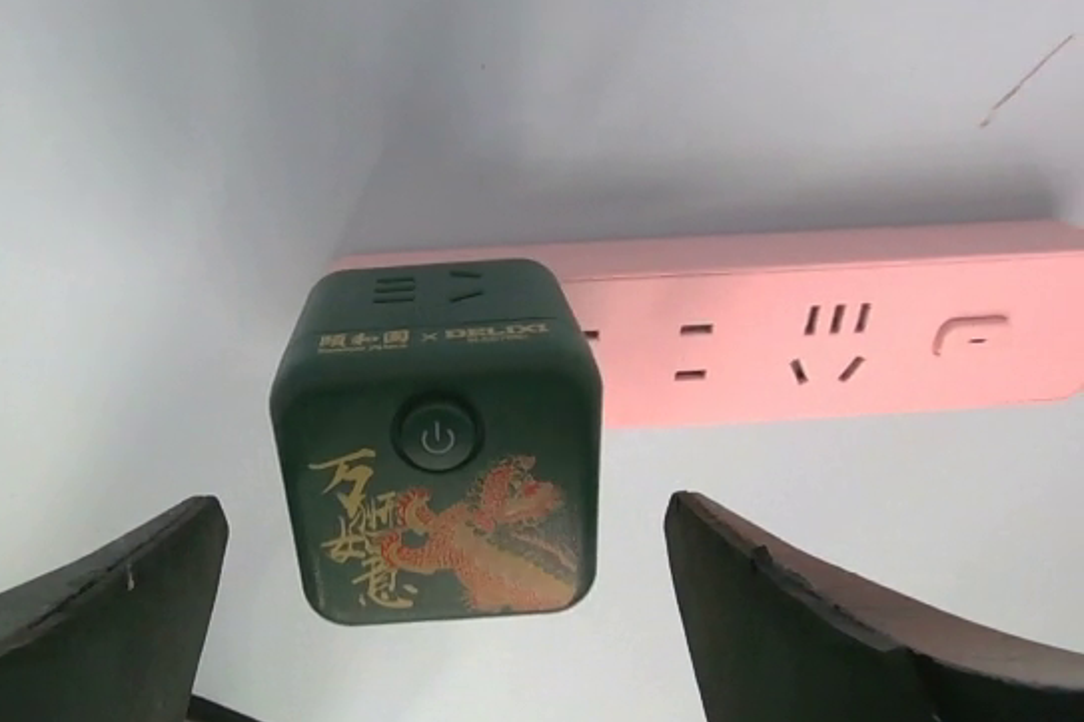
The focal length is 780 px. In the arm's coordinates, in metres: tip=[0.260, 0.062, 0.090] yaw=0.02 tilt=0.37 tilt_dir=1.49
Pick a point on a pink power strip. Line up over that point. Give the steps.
Pink power strip: at (805, 344)
Where the gripper would land: (442, 511)
Error right in the image ≈ 0.090 m
Error up in the image ≈ 0.010 m
Image right, in the arm's axes = (cos(yaw), sin(yaw)) = (cos(0.02), sin(0.02)) = (1.000, 0.020)
Image up, in the arm's axes = (-sin(yaw), cos(yaw)) = (-0.020, 1.000)
Move = error right × image right + error up × image up = 0.090 × (1.000, 0.020) + 0.010 × (-0.020, 1.000) = (0.090, 0.012) m
New position = tip + move = (0.260, 0.062) + (0.090, 0.012) = (0.350, 0.074) m
Length of the move = √(0.090² + 0.012²) = 0.091 m
Lined up before moving (within 0.02 m)? 0.091 ≥ 0.02, so no
